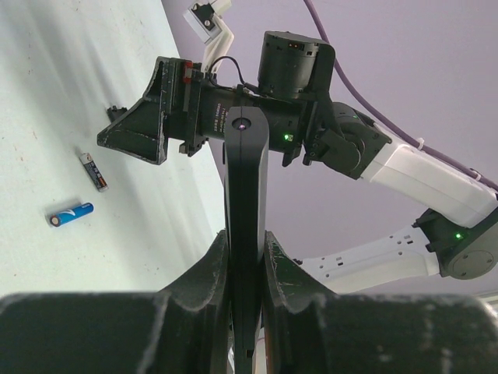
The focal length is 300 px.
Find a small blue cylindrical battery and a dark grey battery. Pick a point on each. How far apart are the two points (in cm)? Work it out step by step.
Small blue cylindrical battery: pixel (59, 218), depth ≈ 25.1 cm
Dark grey battery: pixel (85, 159), depth ≈ 30.5 cm
Gap in the image plane ≈ 5.5 cm
Depth gap = 30.5 − 25.1 = 5.4 cm
Distance = √(gap in the image plane² + depth gap²) = √(5.5² + 5.4²) = 7.7 cm
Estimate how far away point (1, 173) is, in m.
0.225
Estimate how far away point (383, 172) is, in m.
0.351
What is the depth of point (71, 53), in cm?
34.4
